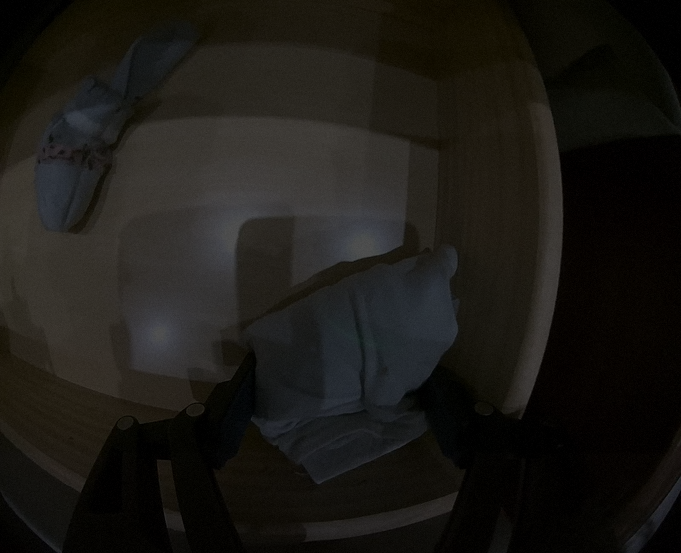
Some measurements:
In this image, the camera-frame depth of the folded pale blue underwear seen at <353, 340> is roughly 8.3cm.
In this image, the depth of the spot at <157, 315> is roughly 9.5cm.
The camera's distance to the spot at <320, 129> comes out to 9.8cm.
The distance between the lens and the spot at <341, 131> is 10.0cm.
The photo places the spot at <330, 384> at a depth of 8.2cm.
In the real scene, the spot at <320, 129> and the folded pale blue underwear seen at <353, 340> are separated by 8.8cm, point to point.
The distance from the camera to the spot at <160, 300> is 9.5cm.
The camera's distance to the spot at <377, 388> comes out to 8.4cm.
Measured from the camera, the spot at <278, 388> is 8.5cm away.
